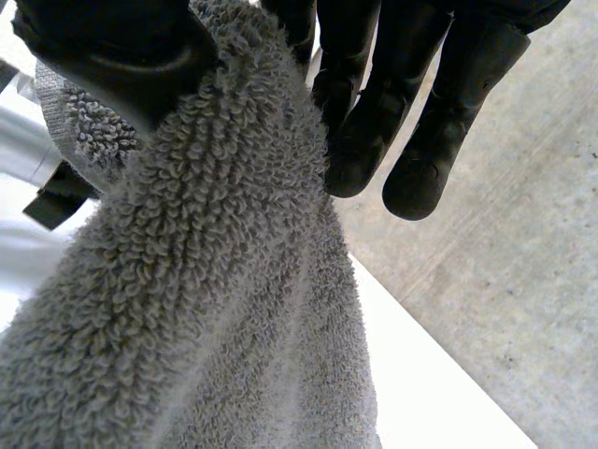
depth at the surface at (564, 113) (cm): 62.6
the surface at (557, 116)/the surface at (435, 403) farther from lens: surface at (557, 116)
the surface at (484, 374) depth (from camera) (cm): 67.5
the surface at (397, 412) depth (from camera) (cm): 48.1
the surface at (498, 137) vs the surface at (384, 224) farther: surface at (384, 224)
